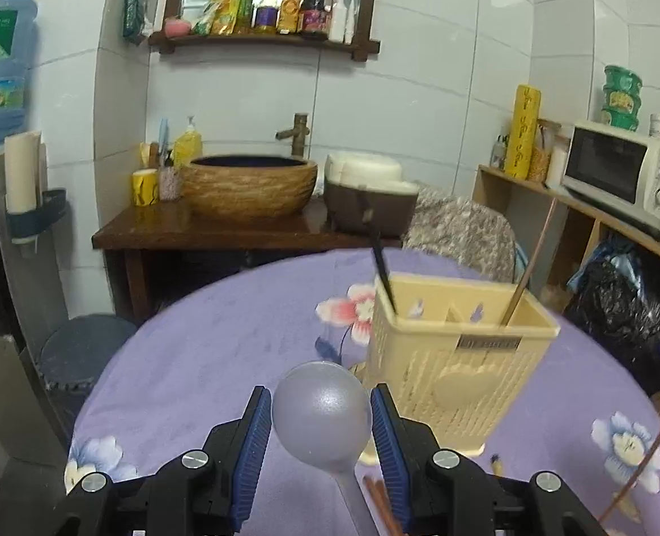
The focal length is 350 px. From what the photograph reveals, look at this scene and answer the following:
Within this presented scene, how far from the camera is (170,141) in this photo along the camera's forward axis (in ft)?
3.544

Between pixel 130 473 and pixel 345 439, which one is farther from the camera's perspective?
pixel 130 473

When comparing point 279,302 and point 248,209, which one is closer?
point 279,302

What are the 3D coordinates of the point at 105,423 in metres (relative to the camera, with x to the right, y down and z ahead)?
(-0.220, 0.145, 0.261)

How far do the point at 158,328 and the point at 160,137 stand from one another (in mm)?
899

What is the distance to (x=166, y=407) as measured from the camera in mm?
299

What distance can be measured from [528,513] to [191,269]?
1.201 metres

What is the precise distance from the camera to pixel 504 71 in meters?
1.156

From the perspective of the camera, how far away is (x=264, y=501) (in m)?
0.227

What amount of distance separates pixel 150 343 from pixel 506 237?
3.101 ft

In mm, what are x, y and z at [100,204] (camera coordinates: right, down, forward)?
(-602, -184, 768)

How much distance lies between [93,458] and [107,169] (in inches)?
32.32

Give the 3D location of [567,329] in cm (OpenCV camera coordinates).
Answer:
(44.2, 10.1, 53.0)

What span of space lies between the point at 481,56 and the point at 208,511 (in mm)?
1543

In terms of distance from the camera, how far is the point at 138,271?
80.1 centimetres

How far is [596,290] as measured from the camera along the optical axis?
2.256ft

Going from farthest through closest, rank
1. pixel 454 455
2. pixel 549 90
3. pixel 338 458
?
1. pixel 549 90
2. pixel 338 458
3. pixel 454 455

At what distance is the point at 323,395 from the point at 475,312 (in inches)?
8.50

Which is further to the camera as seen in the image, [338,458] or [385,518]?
[385,518]

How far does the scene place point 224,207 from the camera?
816 millimetres

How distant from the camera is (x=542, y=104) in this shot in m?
1.123

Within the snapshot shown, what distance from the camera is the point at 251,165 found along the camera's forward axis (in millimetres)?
1085

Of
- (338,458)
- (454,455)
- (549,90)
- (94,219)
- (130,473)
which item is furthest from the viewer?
(549,90)
